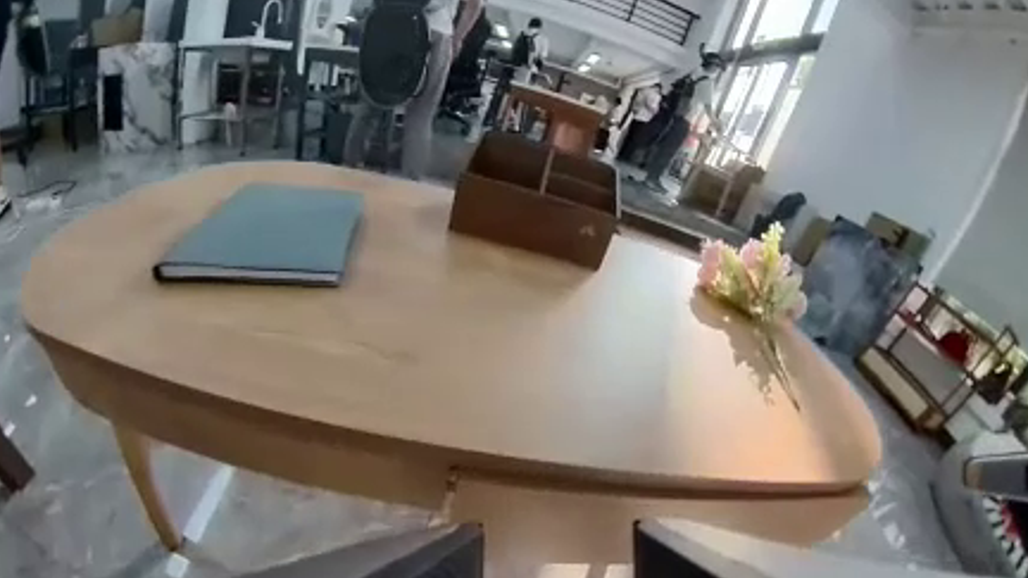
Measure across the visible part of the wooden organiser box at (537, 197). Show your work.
Actual size ≈ 18.5 cm
Endpoints: (459, 176), (618, 219)
Size in the image = √((618 - 459)² + (219 - 176)²) = 165 px
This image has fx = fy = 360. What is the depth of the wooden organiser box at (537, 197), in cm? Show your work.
Distance from the camera = focal length · actual size / size in the image = 360 · 18.5 / 165 = 40.4 cm
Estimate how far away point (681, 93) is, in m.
3.052
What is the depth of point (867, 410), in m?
0.368
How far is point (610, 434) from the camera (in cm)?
21.2
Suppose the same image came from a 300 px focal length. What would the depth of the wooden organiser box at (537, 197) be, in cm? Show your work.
Distance from the camera = focal length · actual size / size in the image = 300 · 18.5 / 165 = 33.6 cm
